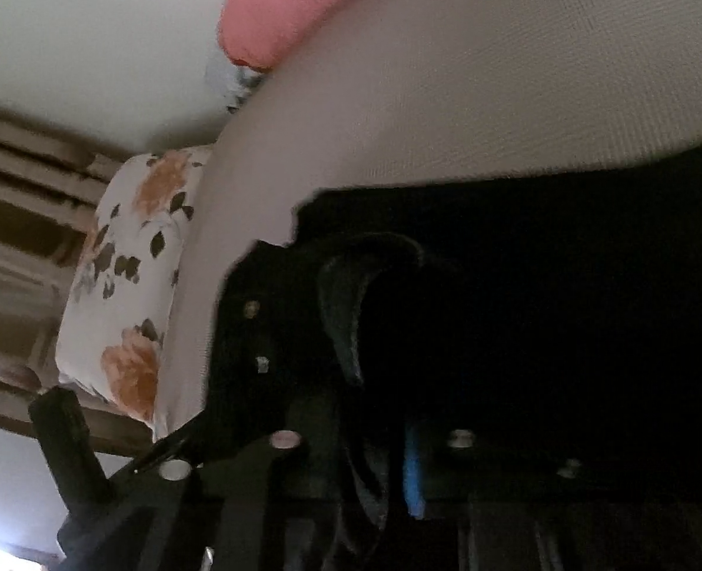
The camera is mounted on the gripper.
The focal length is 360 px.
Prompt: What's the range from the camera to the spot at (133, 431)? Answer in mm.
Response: 920 millimeters

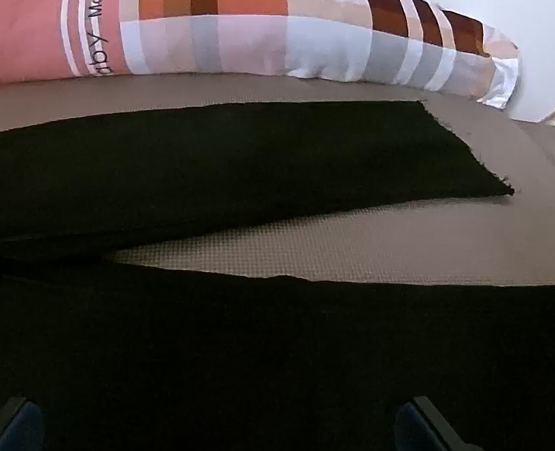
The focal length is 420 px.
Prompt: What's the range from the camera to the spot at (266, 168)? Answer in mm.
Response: 361 millimeters

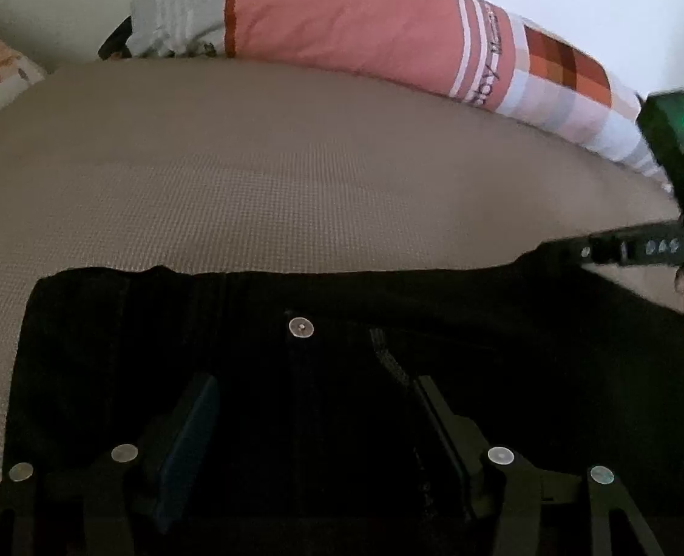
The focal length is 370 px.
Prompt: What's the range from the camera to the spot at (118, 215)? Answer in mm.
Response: 196 millimeters

